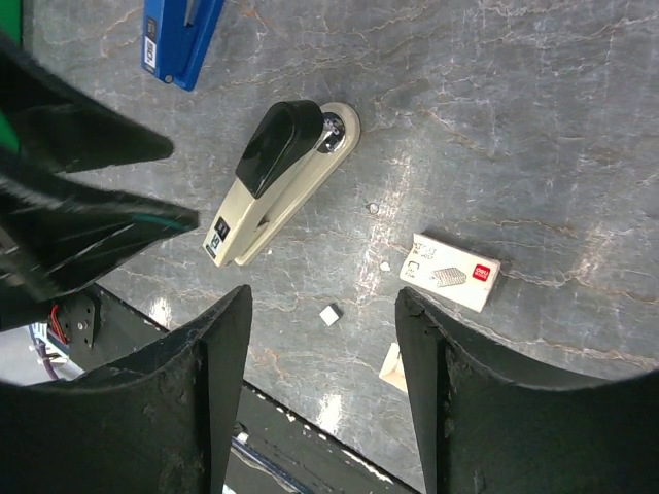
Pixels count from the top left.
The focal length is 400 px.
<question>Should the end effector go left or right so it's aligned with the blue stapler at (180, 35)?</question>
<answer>left</answer>
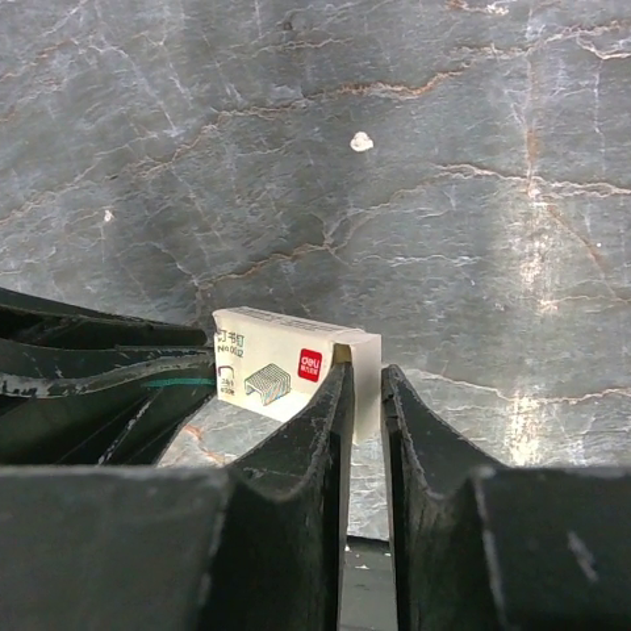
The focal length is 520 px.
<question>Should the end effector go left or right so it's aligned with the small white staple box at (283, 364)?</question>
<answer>left</answer>
